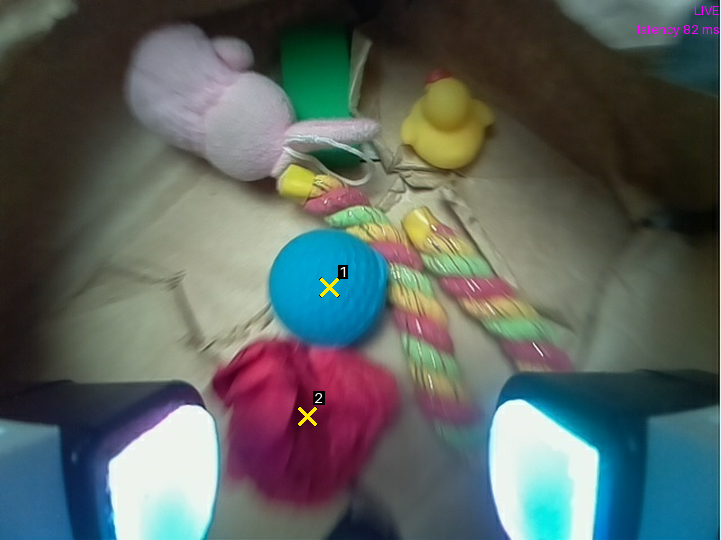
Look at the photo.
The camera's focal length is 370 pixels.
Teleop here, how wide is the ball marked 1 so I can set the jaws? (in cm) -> ~4.1 cm
